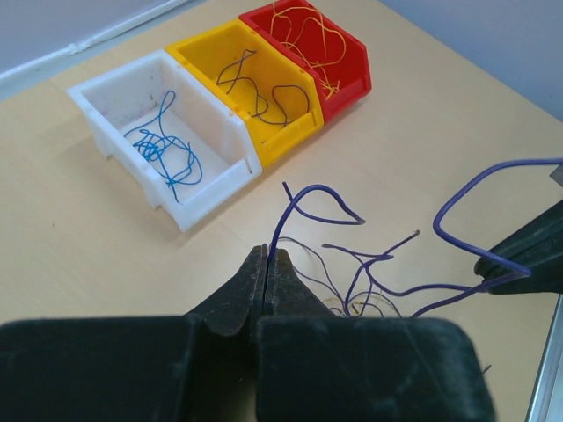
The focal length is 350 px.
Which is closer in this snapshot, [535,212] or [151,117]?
[151,117]

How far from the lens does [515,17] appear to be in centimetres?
60.9

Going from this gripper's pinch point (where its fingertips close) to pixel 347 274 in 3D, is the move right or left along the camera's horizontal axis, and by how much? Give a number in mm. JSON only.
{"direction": "right", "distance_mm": 81}

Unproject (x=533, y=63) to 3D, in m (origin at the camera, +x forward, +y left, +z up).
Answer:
(0.636, -0.466, 0.284)

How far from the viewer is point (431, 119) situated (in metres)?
0.568

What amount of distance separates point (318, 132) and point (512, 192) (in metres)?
0.319

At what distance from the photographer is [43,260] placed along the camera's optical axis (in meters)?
0.342

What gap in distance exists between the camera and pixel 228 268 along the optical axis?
38.0cm

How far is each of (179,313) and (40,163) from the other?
0.237 meters

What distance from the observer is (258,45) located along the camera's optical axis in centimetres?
45.0

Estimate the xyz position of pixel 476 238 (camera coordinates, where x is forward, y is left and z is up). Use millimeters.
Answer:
(474, -267, -32)

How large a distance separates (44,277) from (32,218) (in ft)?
0.225

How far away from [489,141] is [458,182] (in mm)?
126

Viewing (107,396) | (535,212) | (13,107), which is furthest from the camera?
(535,212)

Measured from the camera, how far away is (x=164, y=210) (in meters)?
0.394

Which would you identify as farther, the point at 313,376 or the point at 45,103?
the point at 45,103

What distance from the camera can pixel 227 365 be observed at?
0.050 m

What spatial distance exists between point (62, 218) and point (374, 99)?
470 mm

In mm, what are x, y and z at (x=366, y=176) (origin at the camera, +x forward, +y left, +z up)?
(481, -115, 55)

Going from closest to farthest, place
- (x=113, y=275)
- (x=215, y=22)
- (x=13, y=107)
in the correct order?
(x=113, y=275), (x=13, y=107), (x=215, y=22)

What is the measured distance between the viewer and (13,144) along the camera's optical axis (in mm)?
391

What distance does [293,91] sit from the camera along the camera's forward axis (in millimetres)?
456

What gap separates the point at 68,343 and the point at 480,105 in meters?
0.726

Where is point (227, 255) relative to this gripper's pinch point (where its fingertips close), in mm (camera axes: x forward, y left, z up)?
(237, 58, -28)

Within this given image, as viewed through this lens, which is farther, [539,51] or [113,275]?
[539,51]

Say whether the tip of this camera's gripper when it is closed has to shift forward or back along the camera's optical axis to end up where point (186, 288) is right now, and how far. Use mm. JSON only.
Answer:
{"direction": "forward", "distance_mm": 210}

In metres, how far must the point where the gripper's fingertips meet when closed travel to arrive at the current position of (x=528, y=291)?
0.097
